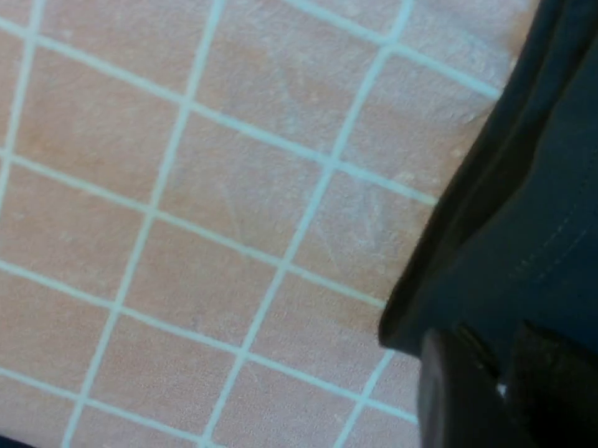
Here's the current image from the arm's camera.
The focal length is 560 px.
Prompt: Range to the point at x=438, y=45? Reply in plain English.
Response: In camera coordinates, the point at x=438, y=45 has a depth of 171 millimeters.

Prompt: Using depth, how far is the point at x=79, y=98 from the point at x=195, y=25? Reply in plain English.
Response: The distance from the point at x=79, y=98 to the point at x=195, y=25 is 43 millimeters.

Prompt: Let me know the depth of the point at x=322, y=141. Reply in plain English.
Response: In camera coordinates, the point at x=322, y=141 has a depth of 180 millimeters.

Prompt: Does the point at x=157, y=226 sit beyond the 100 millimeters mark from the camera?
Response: Yes

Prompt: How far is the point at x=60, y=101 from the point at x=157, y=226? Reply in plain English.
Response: A straight line from the point at x=60, y=101 to the point at x=157, y=226 would be 50 millimeters long.

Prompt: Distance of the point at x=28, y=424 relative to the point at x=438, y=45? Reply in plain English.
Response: Going straight from the point at x=438, y=45 to the point at x=28, y=424 covers 203 millimeters.

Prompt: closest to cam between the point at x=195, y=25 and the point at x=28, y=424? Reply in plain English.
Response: Looking at the point at x=195, y=25 and the point at x=28, y=424, the camera sits closer to the point at x=195, y=25.

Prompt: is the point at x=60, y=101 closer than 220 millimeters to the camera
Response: Yes

